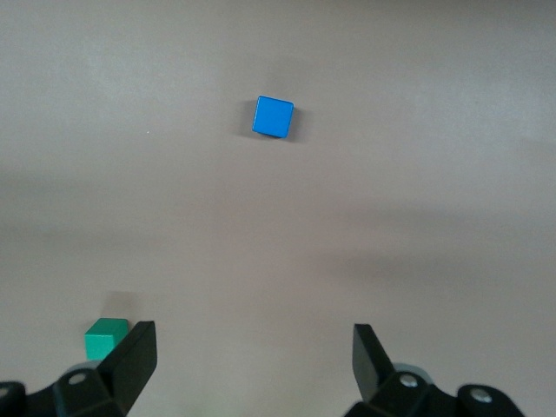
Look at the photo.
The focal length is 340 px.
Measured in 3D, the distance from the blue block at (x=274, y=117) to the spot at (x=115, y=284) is 393 millimeters.
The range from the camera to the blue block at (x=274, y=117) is 464 millimeters.
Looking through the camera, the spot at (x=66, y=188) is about 536 millimeters away.
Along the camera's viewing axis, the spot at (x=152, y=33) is 483 millimeters out.
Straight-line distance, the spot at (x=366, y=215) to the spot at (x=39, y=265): 557 millimeters.
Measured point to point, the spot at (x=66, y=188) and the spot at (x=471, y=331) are 736 millimeters apart.
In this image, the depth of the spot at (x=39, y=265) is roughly 567 millimeters.
